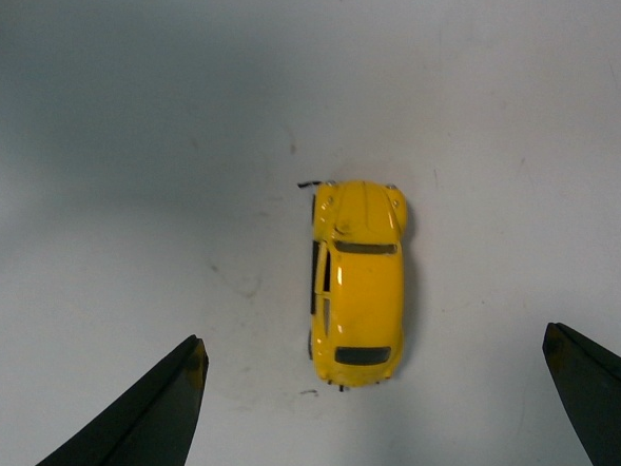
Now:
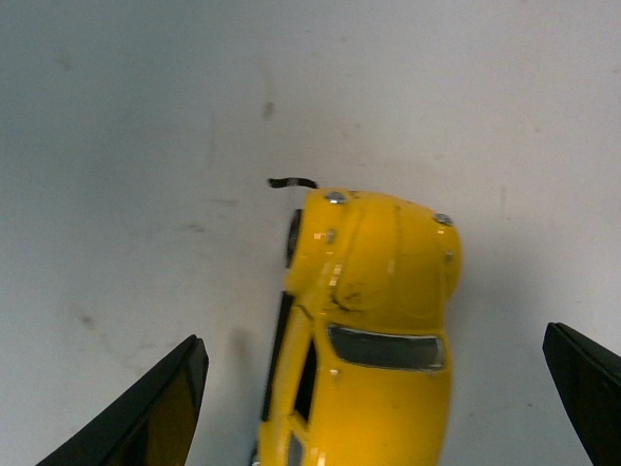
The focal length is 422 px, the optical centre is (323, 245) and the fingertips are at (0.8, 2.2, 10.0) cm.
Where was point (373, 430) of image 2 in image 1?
[360, 282]
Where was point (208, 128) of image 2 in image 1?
[263, 163]
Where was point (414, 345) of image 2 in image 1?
[380, 246]
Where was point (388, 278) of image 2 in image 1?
[362, 216]
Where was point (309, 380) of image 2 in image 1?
[328, 270]
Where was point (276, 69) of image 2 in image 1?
[294, 128]
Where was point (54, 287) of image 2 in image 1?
[197, 252]
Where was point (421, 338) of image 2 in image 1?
[384, 244]
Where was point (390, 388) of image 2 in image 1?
[366, 262]
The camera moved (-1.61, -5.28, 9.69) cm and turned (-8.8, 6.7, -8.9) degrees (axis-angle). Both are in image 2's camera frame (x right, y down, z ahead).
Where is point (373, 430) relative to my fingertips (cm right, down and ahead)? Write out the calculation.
In image 1: (360, 282)
Lens distortion: small
With the camera's turn undone = (360, 282) rotated by (8.8, -6.7, 8.9) degrees = (310, 219)
Disparity in y = 219 - 430 = -211 px
Pixels from centre = 219 - 245 = -26 px
Depth = (focal length * move down - pixels from centre * move ahead) / disparity = (422 * (-5.28) - (-26) * 9.69) / (-211) = (-2228.16 - (-251.94)) / (-211) = -1976.22 / (-211) = 9.4 cm
Right of the camera = (x - centre x) * depth / focal length = (373 - 323) * 9.4 / 422 = 1.1 cm
Down from the camera = (y - centre y) * depth / focal length = (430 - 245) * 9.4 / 422 = 4.1 cm
From the fingertips = (right, down, depth) - fingertips = (1.1, 4.1, 9.4) - (0.8, 2.2, 10.0) = (0.3, 1.9, -0.6) cm
Is that point where the fingertips would close? maybe
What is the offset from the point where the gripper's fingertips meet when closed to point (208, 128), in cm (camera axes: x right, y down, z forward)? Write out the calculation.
In image 1: (263, 163)
Lens distortion: small
With the camera's turn undone = (263, 163) rotated by (8.8, -6.7, 8.9) degrees = (227, 77)
Disparity in y = 77 - 128 = -51 px
Pixels from centre = 77 - 245 = -168 px
Depth = (focal length * move down - pixels from centre * move ahead) / disparity = (422 * (-5.28) - (-168) * 9.69) / (-51) = (-2228.16 - (-1627.92)) / (-51) = -600.24 / (-51) = 11.8 cm
Right of the camera = (x - centre x) * depth / focal length = (208 - 323) * 11.8 / 422 = -3.2 cm
Down from the camera = (y - centre y) * depth / focal length = (128 - 245) * 11.8 / 422 = -3.3 cm
From the fingertips = (right, down, depth) - fingertips = (-3.2, -3.3, 11.8) - (0.8, 2.2, 10.0) = (-4.0, -5.5, 1.8) cm
Is that point where the fingertips would close? no
